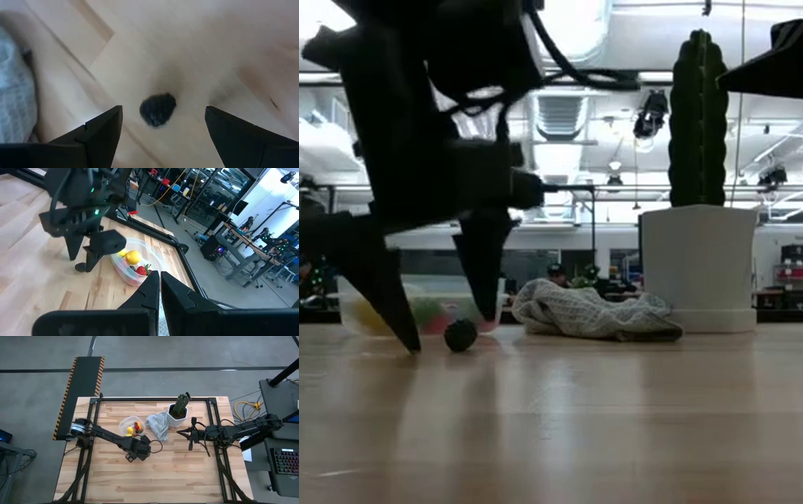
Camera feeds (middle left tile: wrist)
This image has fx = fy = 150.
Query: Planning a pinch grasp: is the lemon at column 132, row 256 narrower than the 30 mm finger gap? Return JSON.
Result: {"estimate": false}
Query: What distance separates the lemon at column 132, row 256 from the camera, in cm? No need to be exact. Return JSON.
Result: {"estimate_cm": 46}
